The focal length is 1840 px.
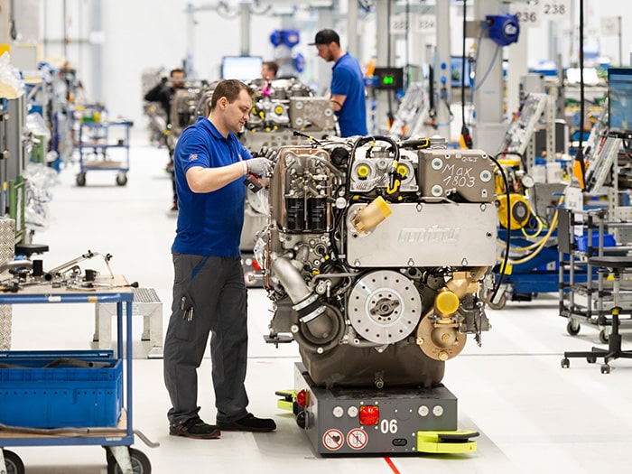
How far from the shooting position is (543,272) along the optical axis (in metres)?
14.1

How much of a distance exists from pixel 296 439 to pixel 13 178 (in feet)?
30.6

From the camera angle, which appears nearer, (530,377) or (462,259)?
(462,259)

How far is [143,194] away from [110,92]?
3661 cm

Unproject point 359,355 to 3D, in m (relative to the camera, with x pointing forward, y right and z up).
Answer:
(8.03, 0.19, -0.52)

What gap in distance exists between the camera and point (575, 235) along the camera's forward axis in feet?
40.9

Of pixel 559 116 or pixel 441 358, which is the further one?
pixel 559 116

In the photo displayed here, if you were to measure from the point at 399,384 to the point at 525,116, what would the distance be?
7.68 metres

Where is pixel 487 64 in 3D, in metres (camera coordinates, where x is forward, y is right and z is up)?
(17.63, 1.65, 1.65)

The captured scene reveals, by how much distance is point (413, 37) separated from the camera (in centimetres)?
4812

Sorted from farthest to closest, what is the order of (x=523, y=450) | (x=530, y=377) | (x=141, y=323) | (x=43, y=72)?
(x=43, y=72)
(x=141, y=323)
(x=530, y=377)
(x=523, y=450)

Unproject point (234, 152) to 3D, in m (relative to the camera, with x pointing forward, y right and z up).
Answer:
(8.37, -0.37, 0.39)

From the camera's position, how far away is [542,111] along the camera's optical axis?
1533cm

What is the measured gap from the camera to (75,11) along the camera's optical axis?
6269 centimetres

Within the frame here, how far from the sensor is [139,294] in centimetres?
1170

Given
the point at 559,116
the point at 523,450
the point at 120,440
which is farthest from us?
the point at 559,116

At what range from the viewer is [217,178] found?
777 cm

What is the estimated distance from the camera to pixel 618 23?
103ft

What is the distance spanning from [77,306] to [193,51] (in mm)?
49775

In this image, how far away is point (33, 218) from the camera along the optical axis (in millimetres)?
19717

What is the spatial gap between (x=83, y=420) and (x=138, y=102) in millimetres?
58781

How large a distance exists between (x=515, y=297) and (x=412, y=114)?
444 inches

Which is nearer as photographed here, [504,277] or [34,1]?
[504,277]
